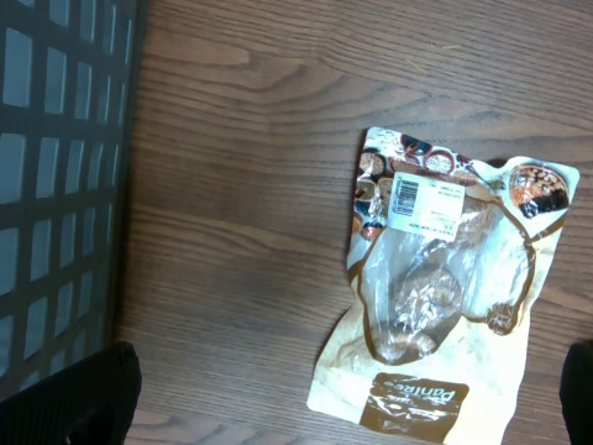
Robot, how far forward along the gripper's pointing direction is the white barcode label located at (x=426, y=199) from your fingertips? Tell me briefly.
Answer:
Estimated 183mm.
Would the tool's pointing direction hit within 50mm of the white barcode label located at (x=426, y=199)?
Answer:
no
If you want to line up with the packet located at (x=457, y=223), is it a left or a right move? Tell me briefly.
Answer:
Right!
